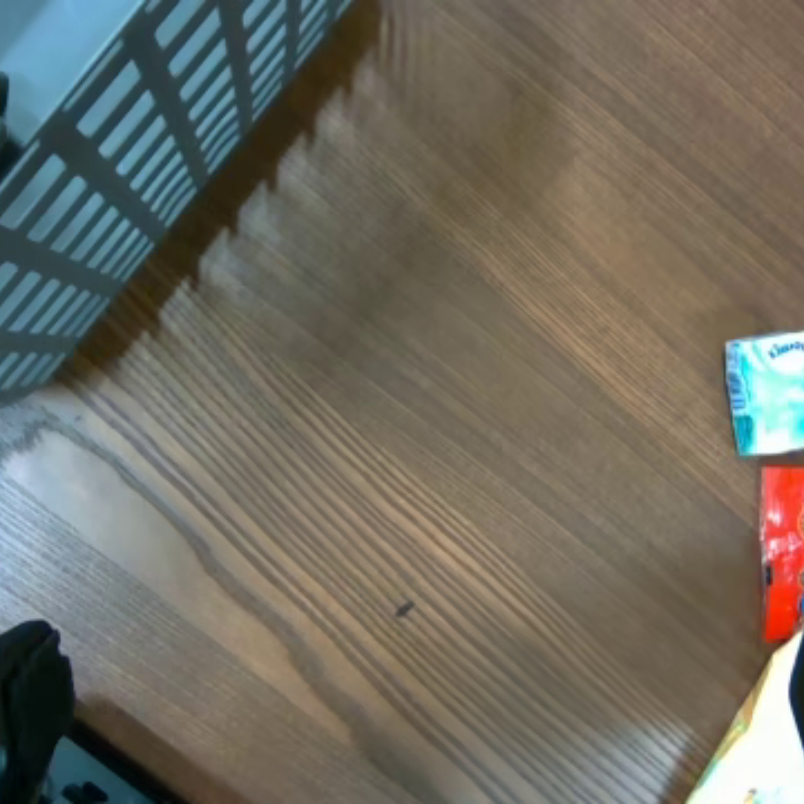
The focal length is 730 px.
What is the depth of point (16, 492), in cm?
41.1
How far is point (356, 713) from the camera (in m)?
0.438
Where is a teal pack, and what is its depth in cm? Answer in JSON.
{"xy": [776, 378], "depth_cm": 43.8}
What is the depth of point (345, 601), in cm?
43.6
